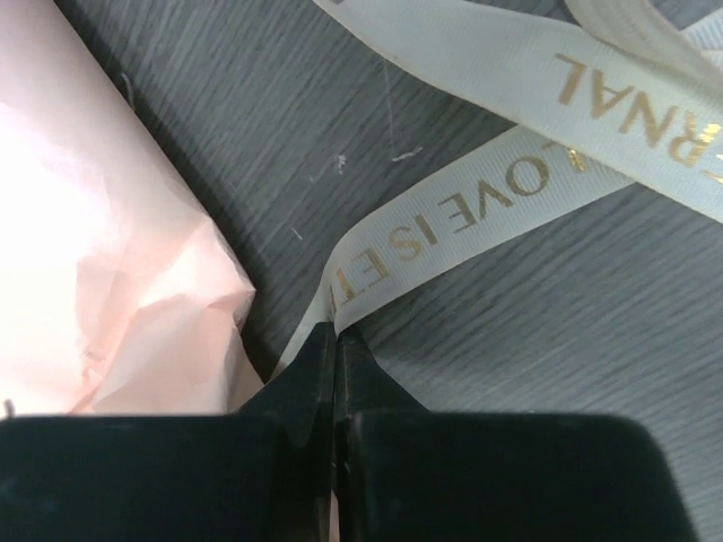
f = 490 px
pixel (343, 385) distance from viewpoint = 97 mm.
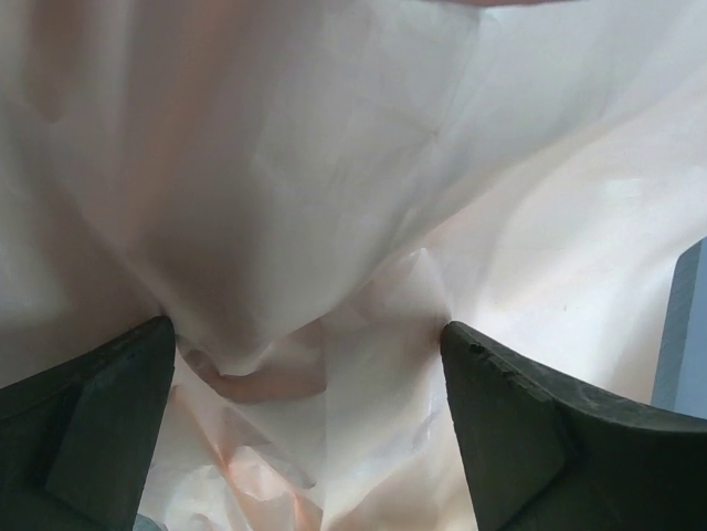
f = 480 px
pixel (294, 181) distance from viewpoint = 121 mm.
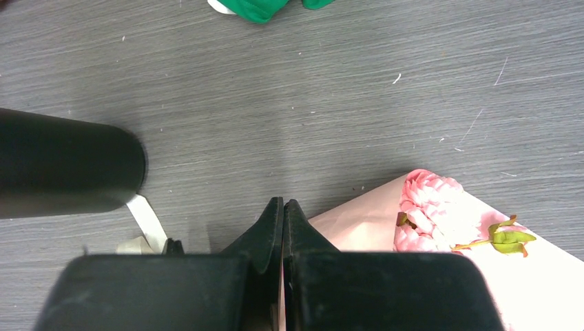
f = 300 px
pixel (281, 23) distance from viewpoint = 314 mm.
